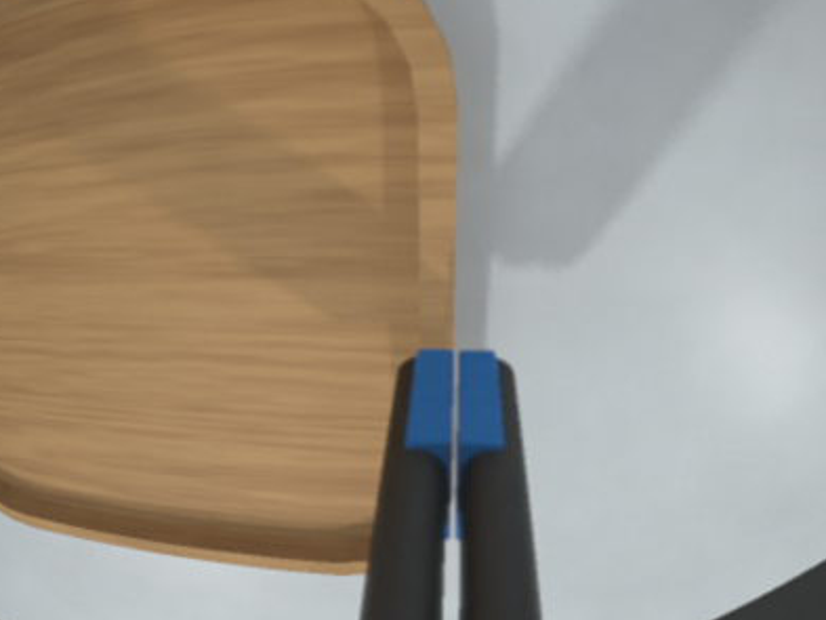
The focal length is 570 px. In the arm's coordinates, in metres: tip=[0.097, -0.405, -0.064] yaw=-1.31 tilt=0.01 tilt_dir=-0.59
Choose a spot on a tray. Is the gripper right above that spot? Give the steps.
Tray: pixel (162, 240)
Spot straight below the gripper: (456, 328)
Gap right in the image: about -0.072 m
Gap up in the image: about 0.025 m
Image right, in the arm's axes = (cos(yaw), sin(yaw)) = (cos(-1.31), sin(-1.31)) = (0.258, -0.966)
Image up, in the arm's axes = (-sin(yaw), cos(yaw)) = (0.966, 0.258)
Move = gap right * image right + gap up * image up = -0.072 * (0.258, -0.966) + 0.025 * (0.966, 0.258) = (0.006, 0.076) m
New position = tip + move = (0.097, -0.405) + (0.006, 0.076) = (0.103, -0.329) m
Length of the move = sqrt(0.006^2 + 0.076^2) = 0.076 m
Lined up (within 0.02 m)? 0.076 >= 0.02, so no
